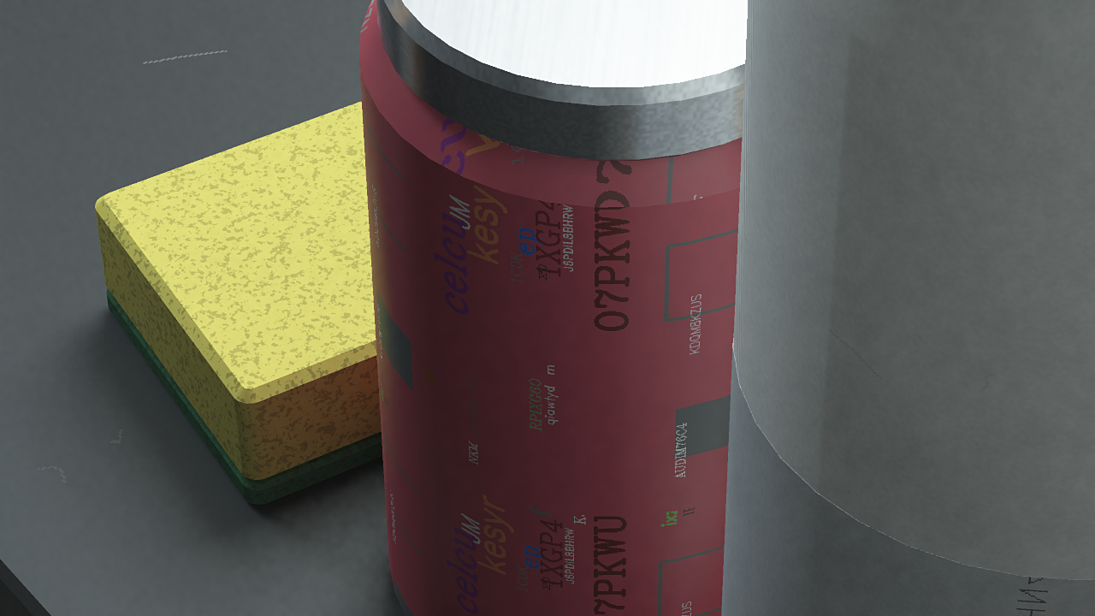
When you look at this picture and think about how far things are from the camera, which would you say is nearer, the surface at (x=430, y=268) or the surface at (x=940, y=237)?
surface at (x=940, y=237)

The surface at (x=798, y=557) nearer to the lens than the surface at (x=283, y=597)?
Yep

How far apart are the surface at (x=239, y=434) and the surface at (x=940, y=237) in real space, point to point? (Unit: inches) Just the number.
10.7

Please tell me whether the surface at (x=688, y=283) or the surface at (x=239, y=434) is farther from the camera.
surface at (x=239, y=434)

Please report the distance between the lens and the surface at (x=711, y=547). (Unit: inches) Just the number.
22.7

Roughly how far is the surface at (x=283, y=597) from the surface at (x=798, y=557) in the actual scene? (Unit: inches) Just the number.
8.1

